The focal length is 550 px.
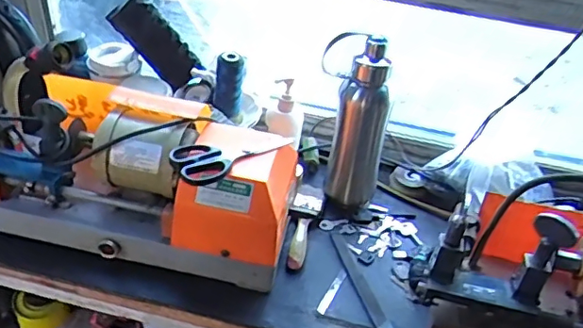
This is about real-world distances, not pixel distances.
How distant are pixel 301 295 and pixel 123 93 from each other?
34.7 centimetres

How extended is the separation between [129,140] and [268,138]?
0.170 m

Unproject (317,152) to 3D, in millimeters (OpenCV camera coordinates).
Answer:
(41, -19, 870)

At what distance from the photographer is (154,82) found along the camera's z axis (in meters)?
0.850

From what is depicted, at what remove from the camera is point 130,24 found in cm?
83.7

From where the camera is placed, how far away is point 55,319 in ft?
2.989

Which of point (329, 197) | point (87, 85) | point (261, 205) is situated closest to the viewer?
point (261, 205)

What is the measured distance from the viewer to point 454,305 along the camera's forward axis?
642 millimetres

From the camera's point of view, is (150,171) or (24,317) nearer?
(150,171)

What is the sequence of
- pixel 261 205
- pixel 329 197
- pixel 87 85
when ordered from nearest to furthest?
pixel 261 205
pixel 87 85
pixel 329 197

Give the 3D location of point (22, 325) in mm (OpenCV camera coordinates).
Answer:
(-449, 270, 920)

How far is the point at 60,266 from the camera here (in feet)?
2.338

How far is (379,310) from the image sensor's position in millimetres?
694

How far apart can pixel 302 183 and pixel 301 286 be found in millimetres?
181

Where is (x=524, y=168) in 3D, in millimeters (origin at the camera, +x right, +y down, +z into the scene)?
(331, 6, 783)

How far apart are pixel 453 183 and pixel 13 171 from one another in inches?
23.22

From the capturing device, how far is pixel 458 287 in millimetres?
619

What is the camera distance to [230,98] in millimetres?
825

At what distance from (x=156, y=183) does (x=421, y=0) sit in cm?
39.4

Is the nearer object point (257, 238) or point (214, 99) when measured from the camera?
point (257, 238)

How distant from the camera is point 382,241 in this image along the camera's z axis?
78.1 cm

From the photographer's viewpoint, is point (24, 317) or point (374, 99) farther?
point (24, 317)

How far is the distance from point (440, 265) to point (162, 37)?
1.768 feet
